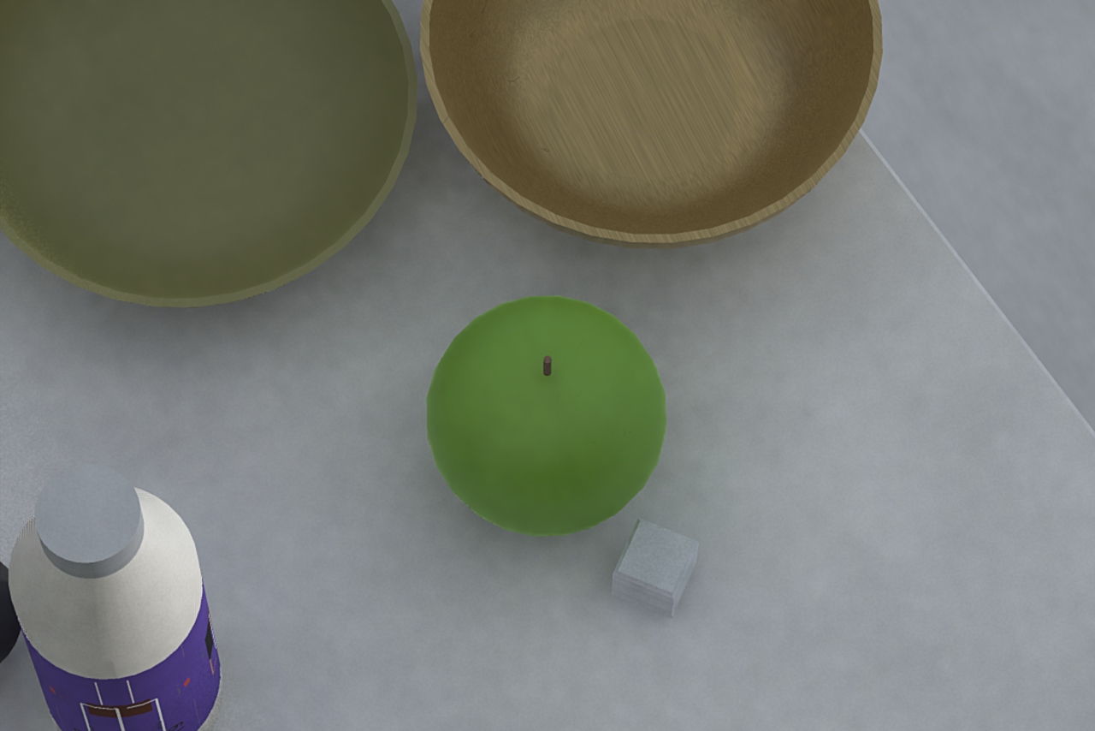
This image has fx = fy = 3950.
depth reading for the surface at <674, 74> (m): 1.3
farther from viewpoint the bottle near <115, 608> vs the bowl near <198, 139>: bowl
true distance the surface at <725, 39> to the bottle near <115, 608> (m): 0.3
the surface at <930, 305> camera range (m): 1.3
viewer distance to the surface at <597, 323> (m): 1.2
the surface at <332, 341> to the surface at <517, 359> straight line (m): 0.1
